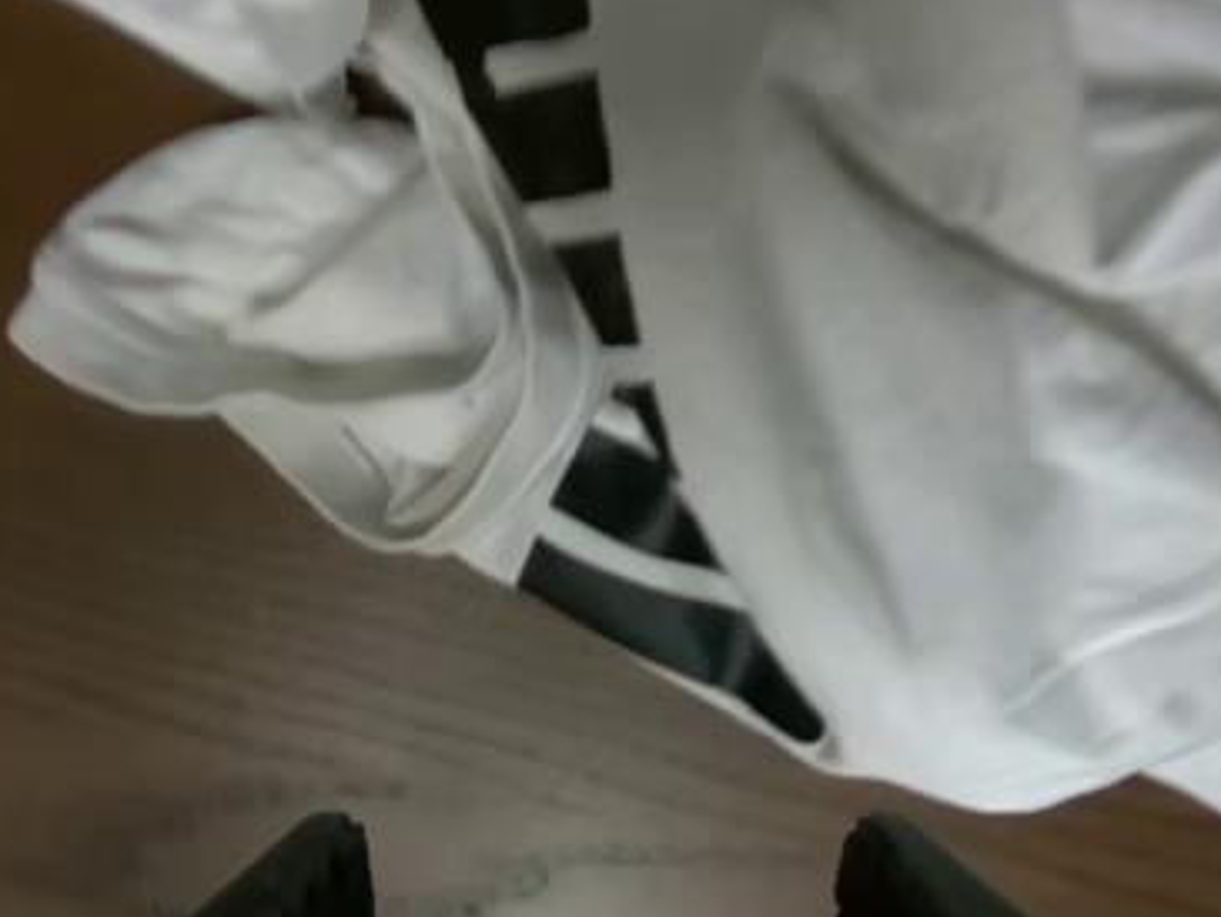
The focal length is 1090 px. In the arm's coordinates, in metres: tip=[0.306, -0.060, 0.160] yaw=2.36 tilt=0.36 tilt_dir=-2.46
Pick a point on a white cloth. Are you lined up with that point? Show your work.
White cloth: at (1142, 182)
Spot straight below the gripper: (577, 564)
Gap right in the picture ≈ 0.135 m
Gap up in the picture ≈ 0.093 m
Picture right, in the arm's axes = (cos(yaw), sin(yaw)) = (cos(2.36), sin(2.36)) = (-0.710, 0.704)
Picture up, in the arm's axes = (-sin(yaw), cos(yaw)) = (-0.704, -0.710)
Move = gap right × picture right + gap up × picture up = 0.135 × (-0.710, 0.704) + 0.093 × (-0.704, -0.710) = (-0.161, 0.029) m
Target = tip + move = (0.306, -0.060) + (-0.161, 0.029) = (0.145, -0.031) m
Distance to move = √((-0.161)² + 0.029²) = 0.164 m
Lined up (within 0.02 m)? 0.164 ≥ 0.02, so no
